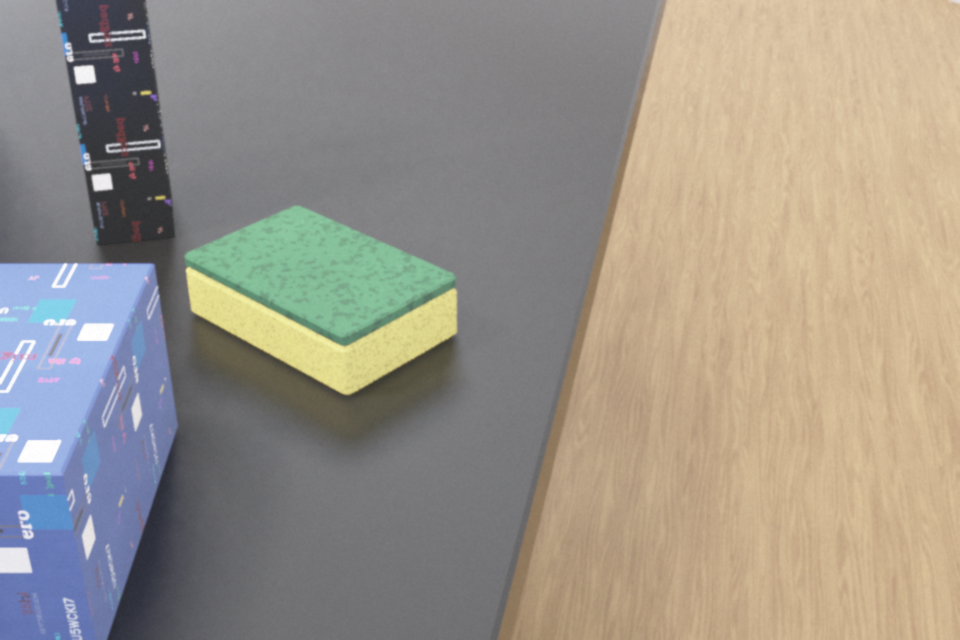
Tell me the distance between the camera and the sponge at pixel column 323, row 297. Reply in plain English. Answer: The depth is 21.6 inches.
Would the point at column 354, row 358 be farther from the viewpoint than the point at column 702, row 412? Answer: no
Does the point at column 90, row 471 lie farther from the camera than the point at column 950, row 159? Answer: no
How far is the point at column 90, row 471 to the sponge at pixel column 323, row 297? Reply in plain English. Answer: Close to 6.4 inches.
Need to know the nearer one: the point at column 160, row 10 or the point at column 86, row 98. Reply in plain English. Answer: The point at column 86, row 98 is closer.
